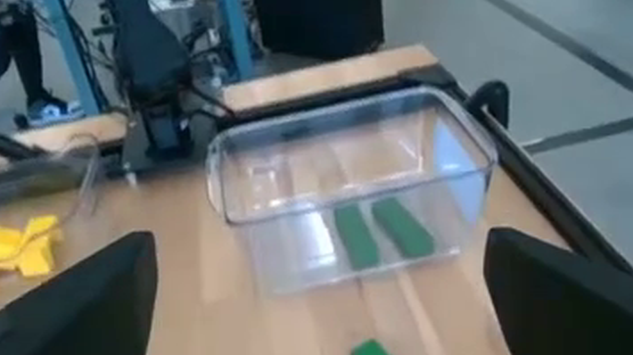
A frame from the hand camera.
- less depth (the spot at pixel x=63, y=141 vs the spot at pixel x=621, y=316): spot at pixel x=621, y=316
- less depth (the spot at pixel x=195, y=107 vs the spot at pixel x=90, y=97): spot at pixel x=195, y=107
- less depth (the spot at pixel x=255, y=138 vs the spot at pixel x=453, y=320): spot at pixel x=453, y=320
- the spot at pixel x=455, y=241 z distance from camera (cm): 53.8
- Distance (the spot at pixel x=90, y=97, the spot at pixel x=255, y=138) (cm): 145.3
- straight-line distance the spot at pixel x=63, y=141 to the spot at pixel x=453, y=320 (cm): 57.3
